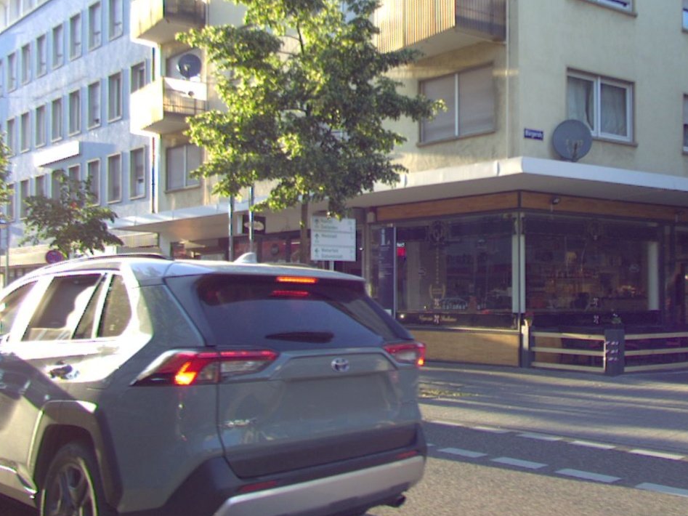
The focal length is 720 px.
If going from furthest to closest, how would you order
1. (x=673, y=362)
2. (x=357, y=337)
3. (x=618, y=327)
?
(x=673, y=362) > (x=618, y=327) > (x=357, y=337)

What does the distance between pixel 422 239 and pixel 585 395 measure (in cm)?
622

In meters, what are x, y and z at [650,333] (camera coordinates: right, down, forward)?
(7.18, 1.72, 16.23)

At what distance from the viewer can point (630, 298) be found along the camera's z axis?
20.2 metres

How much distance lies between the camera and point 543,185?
46.9 ft

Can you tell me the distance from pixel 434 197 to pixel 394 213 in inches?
63.2

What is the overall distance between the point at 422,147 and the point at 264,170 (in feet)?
18.3

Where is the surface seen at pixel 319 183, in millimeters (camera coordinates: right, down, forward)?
(-380, -1187, 12052)

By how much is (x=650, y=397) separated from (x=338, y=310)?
28.5ft

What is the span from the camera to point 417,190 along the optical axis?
1514 centimetres

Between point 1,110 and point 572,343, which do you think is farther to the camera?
point 1,110

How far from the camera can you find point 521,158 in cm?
1262

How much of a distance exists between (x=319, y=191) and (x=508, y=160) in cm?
371

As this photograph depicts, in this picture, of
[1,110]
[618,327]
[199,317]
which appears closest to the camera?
[199,317]

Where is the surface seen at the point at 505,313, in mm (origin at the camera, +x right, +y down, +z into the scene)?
(4059, 1351, 17819)

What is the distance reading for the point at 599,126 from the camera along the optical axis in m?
16.0

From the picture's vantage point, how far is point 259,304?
3.61 meters

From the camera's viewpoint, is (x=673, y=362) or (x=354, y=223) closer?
(x=354, y=223)

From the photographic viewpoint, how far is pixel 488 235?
1529 cm

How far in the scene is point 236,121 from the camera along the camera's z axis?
1326 centimetres

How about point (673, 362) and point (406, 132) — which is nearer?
point (673, 362)

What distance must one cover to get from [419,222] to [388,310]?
13166mm

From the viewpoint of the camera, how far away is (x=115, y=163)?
29043 mm
